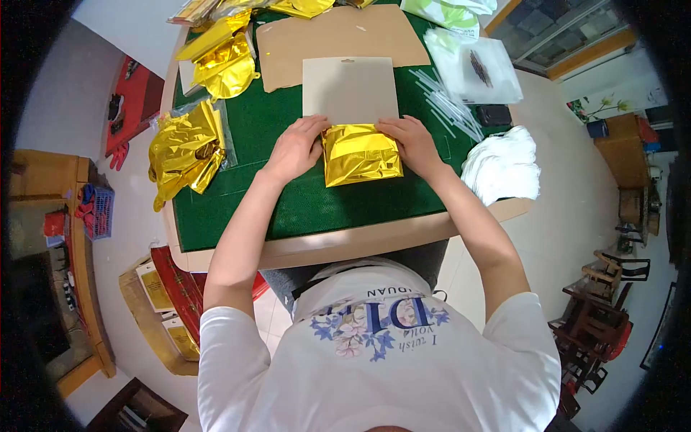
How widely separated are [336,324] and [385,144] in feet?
0.960

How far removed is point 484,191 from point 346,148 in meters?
0.282

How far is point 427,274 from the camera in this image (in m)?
0.543

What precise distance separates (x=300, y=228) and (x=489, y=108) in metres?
0.514

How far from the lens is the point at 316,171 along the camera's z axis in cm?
40.2

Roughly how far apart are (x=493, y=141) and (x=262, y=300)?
157.7cm

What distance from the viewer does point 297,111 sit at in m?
0.403

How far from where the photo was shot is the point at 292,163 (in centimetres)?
34.3

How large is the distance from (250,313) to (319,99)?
416 mm

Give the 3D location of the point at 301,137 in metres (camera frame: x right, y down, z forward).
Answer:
(-0.076, -0.124, 0.344)

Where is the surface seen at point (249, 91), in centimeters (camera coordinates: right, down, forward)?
(-21.2, -26.3, 39.1)

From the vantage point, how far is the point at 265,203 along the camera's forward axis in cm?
32.2

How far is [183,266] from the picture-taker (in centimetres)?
39.9

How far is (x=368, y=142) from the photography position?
0.374 m

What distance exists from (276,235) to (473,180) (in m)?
0.409

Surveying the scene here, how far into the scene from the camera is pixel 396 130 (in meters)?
0.365

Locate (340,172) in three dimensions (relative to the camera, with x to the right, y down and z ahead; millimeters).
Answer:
(-12, -70, 371)

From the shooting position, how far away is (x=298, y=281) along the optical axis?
528 mm
